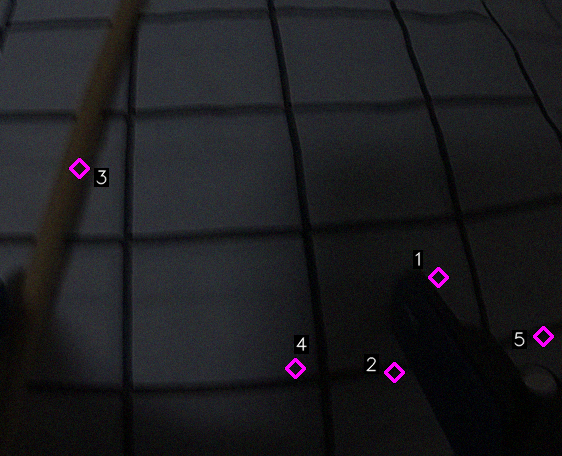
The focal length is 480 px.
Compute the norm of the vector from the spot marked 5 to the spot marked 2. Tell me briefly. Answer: Roughly 1.9 inches.
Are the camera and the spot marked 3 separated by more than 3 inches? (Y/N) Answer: Y.
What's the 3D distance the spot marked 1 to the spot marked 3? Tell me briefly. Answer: 4.0 inches
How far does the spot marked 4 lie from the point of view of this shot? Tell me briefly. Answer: Around 4.5 inches.
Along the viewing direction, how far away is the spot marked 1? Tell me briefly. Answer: Somewhere near 5.0 inches.
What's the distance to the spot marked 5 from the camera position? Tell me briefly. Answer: It's about 4.9 inches away.
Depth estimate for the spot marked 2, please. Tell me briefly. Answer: 4.6 inches or so.
